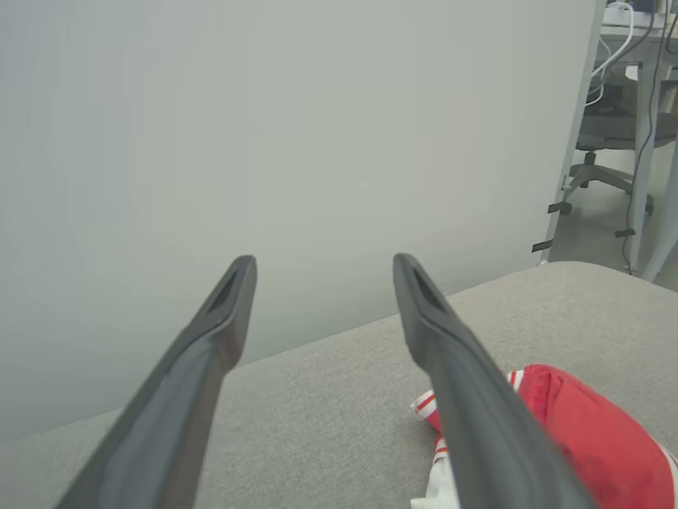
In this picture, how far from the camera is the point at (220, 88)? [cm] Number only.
42.8
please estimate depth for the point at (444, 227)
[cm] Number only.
69.5
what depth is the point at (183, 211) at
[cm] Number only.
46.9
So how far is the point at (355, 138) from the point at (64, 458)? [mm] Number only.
519
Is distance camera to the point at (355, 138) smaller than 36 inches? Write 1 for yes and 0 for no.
1
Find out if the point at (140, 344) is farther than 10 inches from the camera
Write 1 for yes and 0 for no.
1
